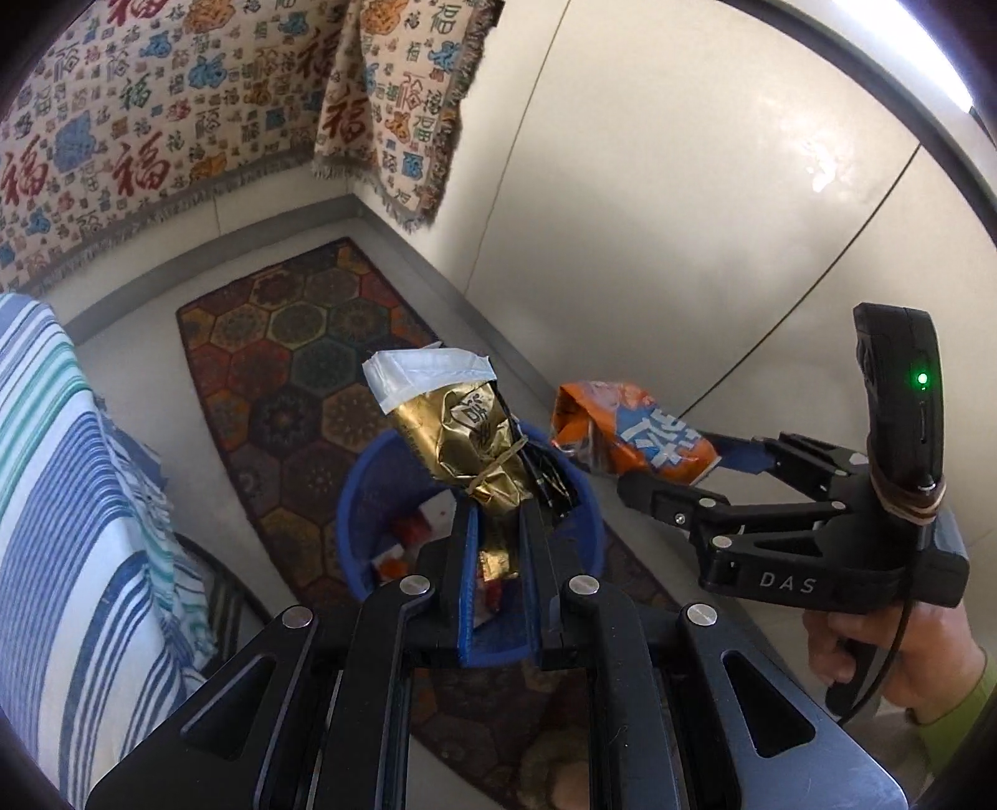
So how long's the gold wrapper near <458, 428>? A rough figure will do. Approximately 0.04 metres.
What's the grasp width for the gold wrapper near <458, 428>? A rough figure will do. The gold wrapper near <458, 428>: about 0.03 metres.
